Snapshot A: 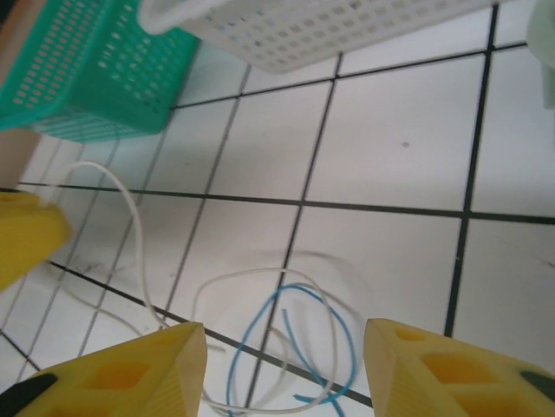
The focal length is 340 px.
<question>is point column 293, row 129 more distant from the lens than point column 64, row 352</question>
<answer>Nope</answer>
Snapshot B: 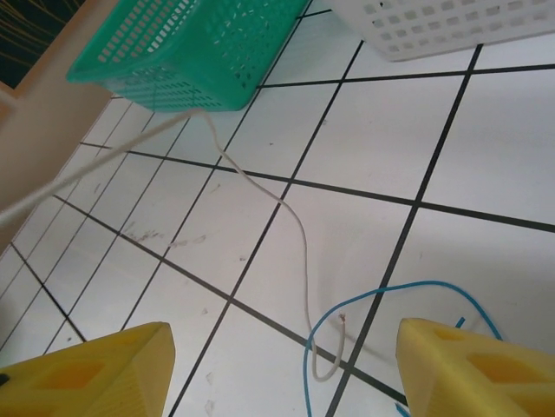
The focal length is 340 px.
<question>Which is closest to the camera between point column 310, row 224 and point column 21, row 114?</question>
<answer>Point column 310, row 224</answer>
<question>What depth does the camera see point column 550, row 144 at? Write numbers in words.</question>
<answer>Eighteen centimetres</answer>
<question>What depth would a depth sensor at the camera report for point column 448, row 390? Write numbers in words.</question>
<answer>Seven centimetres</answer>
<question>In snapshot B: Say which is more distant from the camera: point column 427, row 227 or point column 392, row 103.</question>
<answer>Point column 392, row 103</answer>
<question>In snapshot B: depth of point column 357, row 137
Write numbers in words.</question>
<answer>Twenty-five centimetres</answer>
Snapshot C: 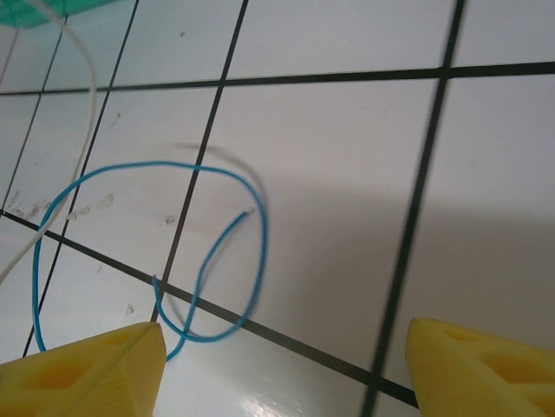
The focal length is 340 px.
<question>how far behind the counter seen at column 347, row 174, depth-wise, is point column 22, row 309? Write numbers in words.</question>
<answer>Ten centimetres</answer>
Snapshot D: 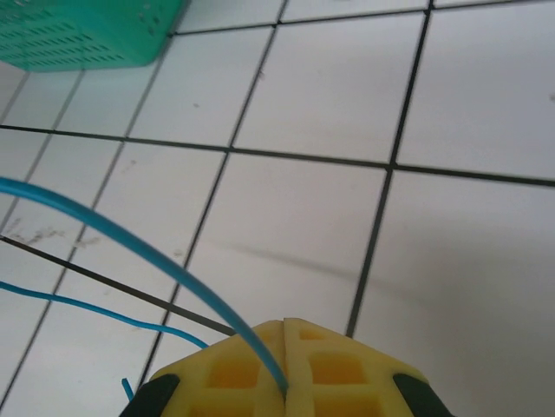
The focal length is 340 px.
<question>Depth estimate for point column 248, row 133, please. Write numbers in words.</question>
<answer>Twenty-one centimetres</answer>
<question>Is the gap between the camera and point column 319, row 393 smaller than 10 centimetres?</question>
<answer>Yep</answer>
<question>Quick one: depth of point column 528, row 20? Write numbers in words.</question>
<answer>Seventeen centimetres</answer>
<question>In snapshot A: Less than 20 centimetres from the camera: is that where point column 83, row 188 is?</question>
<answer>Nope</answer>
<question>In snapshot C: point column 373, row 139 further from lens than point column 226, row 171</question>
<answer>Nope</answer>
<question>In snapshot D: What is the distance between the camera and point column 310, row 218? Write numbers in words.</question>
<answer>Eighteen centimetres</answer>
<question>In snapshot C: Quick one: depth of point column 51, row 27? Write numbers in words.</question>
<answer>Twenty-nine centimetres</answer>
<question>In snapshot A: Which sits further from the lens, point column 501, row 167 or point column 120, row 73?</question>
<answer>Point column 120, row 73</answer>
